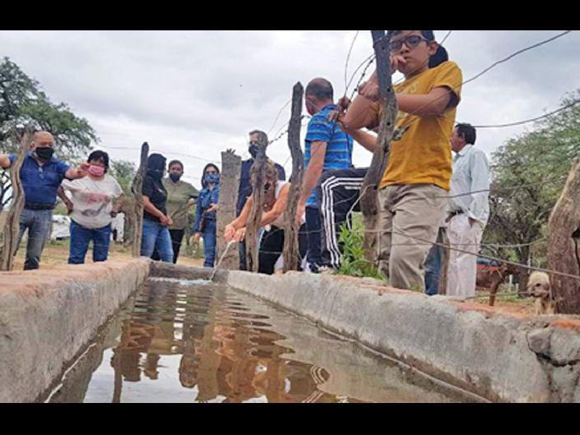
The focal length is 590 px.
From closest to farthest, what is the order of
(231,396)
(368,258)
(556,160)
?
(231,396) < (368,258) < (556,160)

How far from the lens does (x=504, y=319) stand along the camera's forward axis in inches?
77.5

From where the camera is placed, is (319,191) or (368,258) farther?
(319,191)

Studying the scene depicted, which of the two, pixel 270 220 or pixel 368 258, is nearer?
pixel 368 258

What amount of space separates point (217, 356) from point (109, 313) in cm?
119

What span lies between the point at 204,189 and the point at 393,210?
7.30 metres

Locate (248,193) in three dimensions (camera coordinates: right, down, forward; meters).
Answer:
(-0.60, -0.35, 8.66)

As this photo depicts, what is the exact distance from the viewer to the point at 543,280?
13.4 ft

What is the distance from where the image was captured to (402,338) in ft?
8.66

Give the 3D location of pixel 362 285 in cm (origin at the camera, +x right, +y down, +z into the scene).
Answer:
(41, 39, 338)

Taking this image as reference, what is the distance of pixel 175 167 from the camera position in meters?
10.3

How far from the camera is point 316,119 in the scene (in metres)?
5.31

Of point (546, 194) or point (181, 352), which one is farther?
point (546, 194)

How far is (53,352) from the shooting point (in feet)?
6.02

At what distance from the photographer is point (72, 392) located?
5.87 feet

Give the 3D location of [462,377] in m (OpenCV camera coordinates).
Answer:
(0.61, 0.57, 2.10)

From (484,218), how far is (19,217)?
3971 millimetres

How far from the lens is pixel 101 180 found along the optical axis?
6.85 meters

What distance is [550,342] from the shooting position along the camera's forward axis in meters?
1.71

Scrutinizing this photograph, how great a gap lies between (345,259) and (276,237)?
3.71 m

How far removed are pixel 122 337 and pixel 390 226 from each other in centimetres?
201

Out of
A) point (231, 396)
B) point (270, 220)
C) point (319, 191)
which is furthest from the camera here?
point (270, 220)

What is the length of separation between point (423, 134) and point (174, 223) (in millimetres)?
7016
